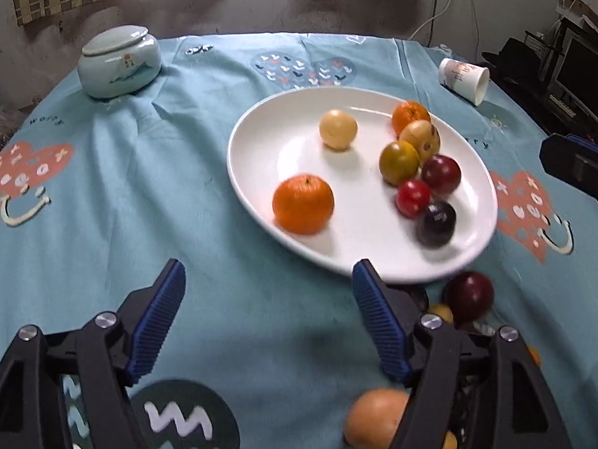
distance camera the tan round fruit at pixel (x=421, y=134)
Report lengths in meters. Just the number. 0.251
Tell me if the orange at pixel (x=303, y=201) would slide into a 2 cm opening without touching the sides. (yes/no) no
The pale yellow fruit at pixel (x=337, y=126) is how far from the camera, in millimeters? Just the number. 274
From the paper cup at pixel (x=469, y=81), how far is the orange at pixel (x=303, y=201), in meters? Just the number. 0.404
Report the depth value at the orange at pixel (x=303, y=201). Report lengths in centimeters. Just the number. 19.6
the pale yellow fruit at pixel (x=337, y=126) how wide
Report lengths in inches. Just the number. 1.5
